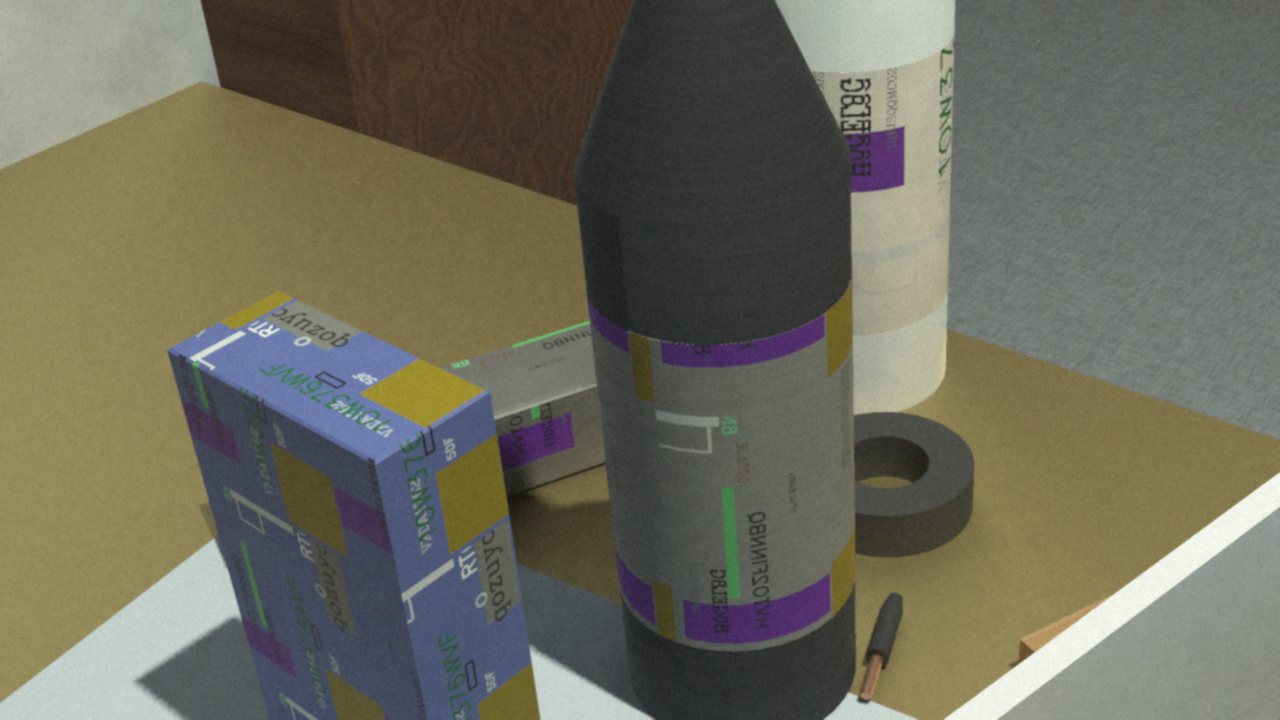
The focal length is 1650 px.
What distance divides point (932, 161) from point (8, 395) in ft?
1.365

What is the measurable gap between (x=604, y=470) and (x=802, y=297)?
22.7cm

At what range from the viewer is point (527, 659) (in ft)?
1.538

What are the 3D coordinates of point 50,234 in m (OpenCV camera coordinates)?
(-0.308, -0.066, 0.863)

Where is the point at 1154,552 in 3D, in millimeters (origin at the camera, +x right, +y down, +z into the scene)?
(182, 68, 585)

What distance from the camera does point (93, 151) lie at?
37.31 inches

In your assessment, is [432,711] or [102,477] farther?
[102,477]

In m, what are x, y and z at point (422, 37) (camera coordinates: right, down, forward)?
(-0.235, -0.349, 1.789)

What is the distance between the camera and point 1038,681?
0.983 ft

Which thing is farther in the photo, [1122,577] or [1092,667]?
[1122,577]

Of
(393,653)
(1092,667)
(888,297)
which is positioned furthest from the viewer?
(888,297)

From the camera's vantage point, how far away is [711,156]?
16.46 inches

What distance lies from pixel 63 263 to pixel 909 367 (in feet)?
1.438

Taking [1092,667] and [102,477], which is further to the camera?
[102,477]

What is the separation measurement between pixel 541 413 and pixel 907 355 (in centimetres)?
14.8

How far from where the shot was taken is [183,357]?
446 mm

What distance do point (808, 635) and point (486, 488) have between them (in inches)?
5.03

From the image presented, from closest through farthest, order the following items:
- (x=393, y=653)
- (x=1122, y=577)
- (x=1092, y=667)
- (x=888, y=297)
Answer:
(x=1092, y=667)
(x=393, y=653)
(x=1122, y=577)
(x=888, y=297)

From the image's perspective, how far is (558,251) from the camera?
0.804 m

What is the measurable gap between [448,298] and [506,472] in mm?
163

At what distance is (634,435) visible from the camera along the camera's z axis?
1.542 ft

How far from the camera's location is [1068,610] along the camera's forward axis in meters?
0.563

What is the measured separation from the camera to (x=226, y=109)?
38.72 inches
